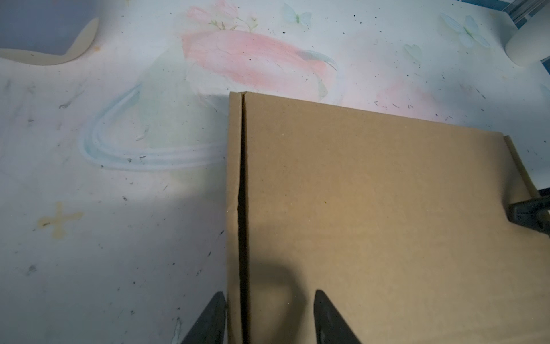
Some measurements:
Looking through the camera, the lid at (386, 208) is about 14.0 cm away.
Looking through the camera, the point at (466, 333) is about 12.4 cm away.
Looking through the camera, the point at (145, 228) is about 13.8 cm away.
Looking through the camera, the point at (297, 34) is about 24.5 cm away.
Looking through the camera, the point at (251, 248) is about 11.6 cm away.
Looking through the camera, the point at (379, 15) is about 31.2 cm away.
